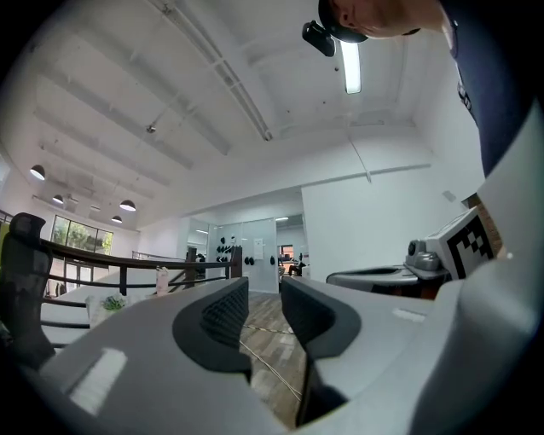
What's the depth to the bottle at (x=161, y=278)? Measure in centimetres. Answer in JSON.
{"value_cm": 72.0}
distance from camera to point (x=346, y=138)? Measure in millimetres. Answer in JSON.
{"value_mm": 1939}
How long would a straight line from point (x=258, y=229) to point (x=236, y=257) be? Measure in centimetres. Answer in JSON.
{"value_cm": 232.4}
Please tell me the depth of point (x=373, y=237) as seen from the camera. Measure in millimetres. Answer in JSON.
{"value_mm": 1510}
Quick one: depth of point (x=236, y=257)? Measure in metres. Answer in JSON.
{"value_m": 2.210}
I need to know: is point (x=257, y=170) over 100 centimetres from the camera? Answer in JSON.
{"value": true}
